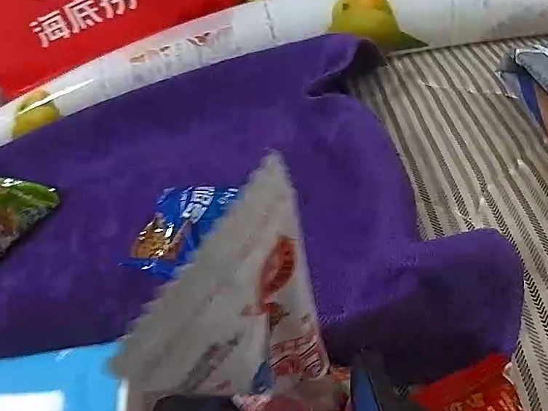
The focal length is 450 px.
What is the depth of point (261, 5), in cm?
27.1
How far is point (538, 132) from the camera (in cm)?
22.5
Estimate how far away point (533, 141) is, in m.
0.222
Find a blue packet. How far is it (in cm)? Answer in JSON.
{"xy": [184, 218], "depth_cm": 21.4}
